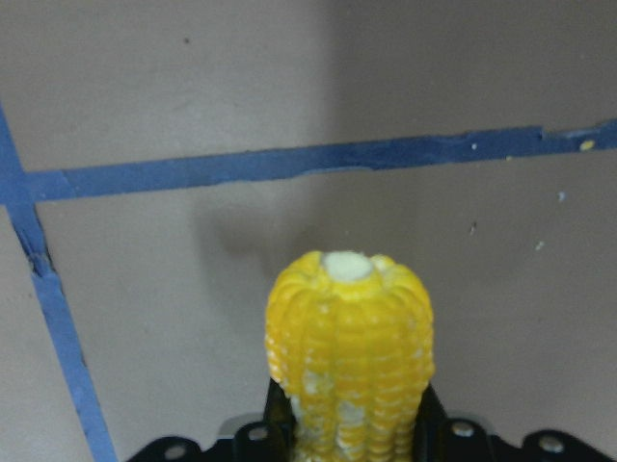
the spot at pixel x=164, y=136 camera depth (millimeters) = 144
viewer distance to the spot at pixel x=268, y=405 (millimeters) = 121
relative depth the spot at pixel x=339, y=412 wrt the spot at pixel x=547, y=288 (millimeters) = -55
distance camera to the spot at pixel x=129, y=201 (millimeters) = 152
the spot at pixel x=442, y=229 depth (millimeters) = 160
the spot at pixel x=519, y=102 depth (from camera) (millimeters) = 144
